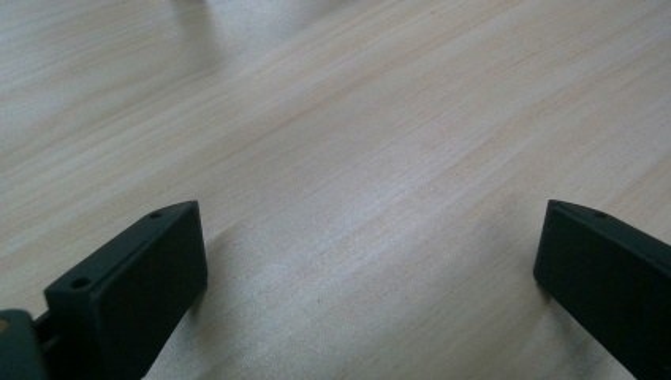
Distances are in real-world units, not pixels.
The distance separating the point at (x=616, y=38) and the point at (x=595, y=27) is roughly 1.1 cm.
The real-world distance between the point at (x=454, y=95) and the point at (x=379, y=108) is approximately 3.5 cm.
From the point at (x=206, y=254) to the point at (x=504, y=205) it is 11.0 cm.
